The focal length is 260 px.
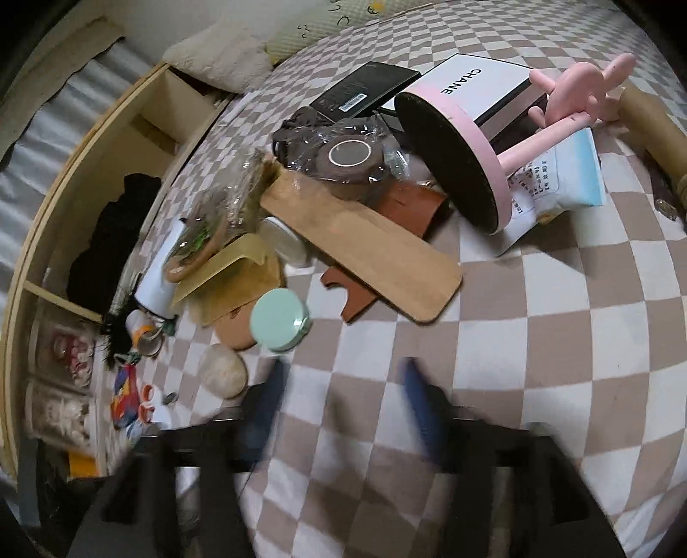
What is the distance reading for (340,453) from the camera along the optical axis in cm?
14.5

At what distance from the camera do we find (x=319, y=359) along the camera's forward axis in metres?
0.183

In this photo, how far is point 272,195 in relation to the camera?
204mm

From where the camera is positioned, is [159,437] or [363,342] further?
[363,342]

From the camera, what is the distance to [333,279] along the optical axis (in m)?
0.196

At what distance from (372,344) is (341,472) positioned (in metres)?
0.086

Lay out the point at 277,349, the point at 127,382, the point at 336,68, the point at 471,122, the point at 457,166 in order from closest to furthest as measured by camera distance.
the point at 471,122, the point at 457,166, the point at 277,349, the point at 127,382, the point at 336,68

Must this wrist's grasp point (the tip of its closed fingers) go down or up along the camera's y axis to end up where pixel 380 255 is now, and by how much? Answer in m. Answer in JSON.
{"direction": "up", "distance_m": 0.061}

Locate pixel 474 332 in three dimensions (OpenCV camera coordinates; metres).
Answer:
(0.070, 0.020, 0.132)

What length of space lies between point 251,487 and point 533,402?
0.683ft

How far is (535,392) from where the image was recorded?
101mm

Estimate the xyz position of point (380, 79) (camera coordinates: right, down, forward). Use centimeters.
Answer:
(3.5, -21.9, 20.1)

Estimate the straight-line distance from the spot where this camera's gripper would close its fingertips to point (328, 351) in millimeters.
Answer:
54

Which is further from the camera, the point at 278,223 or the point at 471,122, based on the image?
the point at 278,223

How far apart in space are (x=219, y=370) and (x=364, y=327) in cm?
13.6

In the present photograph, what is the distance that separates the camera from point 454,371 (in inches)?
5.12

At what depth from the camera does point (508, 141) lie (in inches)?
5.23

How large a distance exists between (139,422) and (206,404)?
7.05 inches

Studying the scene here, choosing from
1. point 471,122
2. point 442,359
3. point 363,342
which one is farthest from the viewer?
point 363,342

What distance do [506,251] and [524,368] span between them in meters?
0.070

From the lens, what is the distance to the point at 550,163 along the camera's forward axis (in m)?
0.088

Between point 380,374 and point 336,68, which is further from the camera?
point 336,68

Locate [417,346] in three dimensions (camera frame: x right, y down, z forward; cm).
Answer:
(4.1, 2.9, 14.8)

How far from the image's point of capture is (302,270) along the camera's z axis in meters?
0.230

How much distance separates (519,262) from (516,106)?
11.1 centimetres

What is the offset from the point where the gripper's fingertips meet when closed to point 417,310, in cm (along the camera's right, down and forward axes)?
(3.9, -2.8, 1.7)

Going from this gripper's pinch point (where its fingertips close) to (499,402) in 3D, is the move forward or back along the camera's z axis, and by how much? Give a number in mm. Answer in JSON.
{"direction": "back", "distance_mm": 20}
